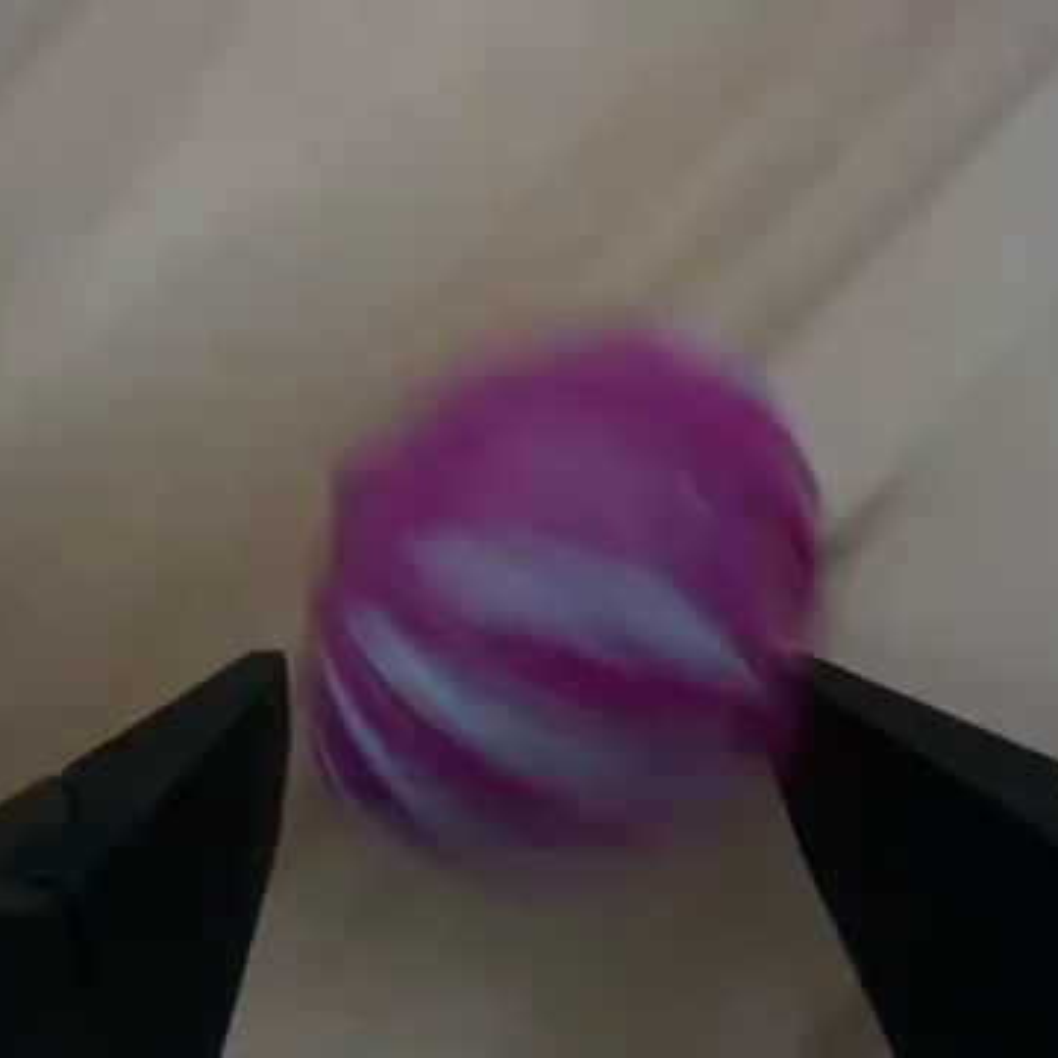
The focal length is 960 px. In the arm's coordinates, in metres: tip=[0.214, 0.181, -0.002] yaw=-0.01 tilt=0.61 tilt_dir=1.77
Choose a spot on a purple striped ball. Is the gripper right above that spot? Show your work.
Purple striped ball: pixel (559, 633)
Spot straight below the gripper: (531, 703)
Gap right in the picture ~ 0.004 m
Gap up in the picture ~ 0.006 m
Picture right, in the arm's axes = (cos(yaw), sin(yaw)) = (cos(-0.01), sin(-0.01)) = (1.000, -0.010)
Picture up, in the arm's axes = (-sin(yaw), cos(yaw)) = (0.010, 1.000)
Move = gap right * picture right + gap up * picture up = 0.004 * (1.000, -0.010) + 0.006 * (0.010, 1.000) = (0.004, 0.006) m
Target = tip + move = (0.214, 0.181) + (0.004, 0.006) = (0.218, 0.187) m
Length of the move = sqrt(0.004**2 + 0.006**2) = 0.007 m
Lined up (within 0.02 m)? 0.007 < 0.02, so yes
